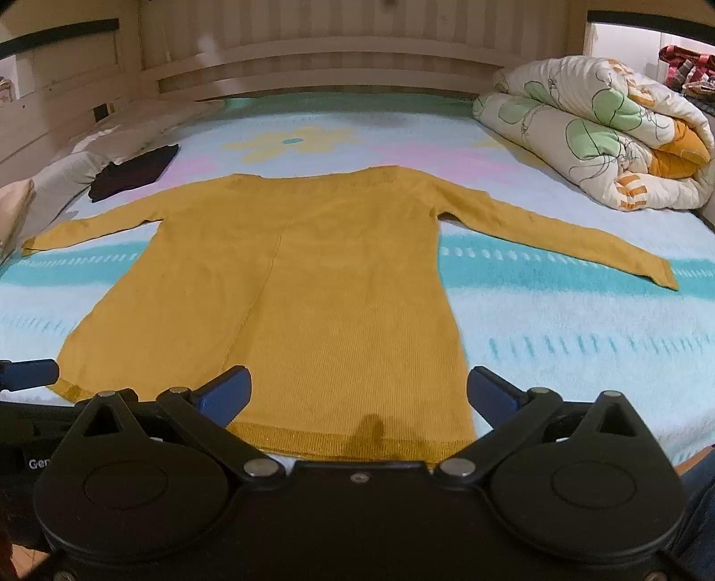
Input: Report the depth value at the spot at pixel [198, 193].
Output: It's roughly 477 mm from the lens.
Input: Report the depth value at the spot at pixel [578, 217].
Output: It's roughly 429 mm from the lens.
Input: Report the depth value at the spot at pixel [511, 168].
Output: It's roughly 559 mm from the lens.
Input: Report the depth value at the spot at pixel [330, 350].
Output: It's roughly 241 mm from the lens.
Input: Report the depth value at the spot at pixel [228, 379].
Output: It's roughly 108 mm from the lens.
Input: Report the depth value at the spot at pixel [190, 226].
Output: It's roughly 396 mm from the lens.
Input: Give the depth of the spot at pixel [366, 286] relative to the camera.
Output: Its depth is about 293 mm.
